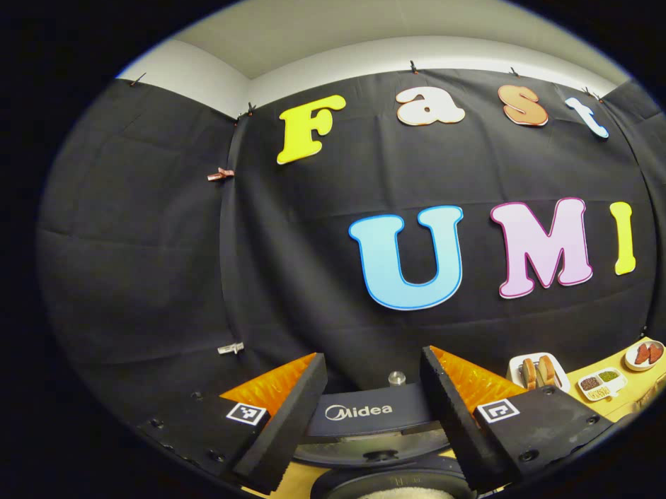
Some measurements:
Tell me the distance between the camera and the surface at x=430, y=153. About 0.587 m
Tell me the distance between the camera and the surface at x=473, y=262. About 0.519 m
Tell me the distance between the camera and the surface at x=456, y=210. About 0.549 m
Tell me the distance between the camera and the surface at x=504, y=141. About 0.475 m
